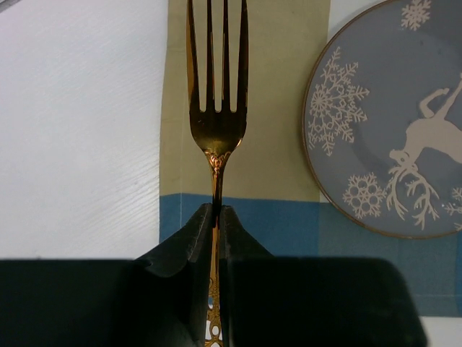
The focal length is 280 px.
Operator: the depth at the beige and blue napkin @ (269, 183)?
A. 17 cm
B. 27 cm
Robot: B.
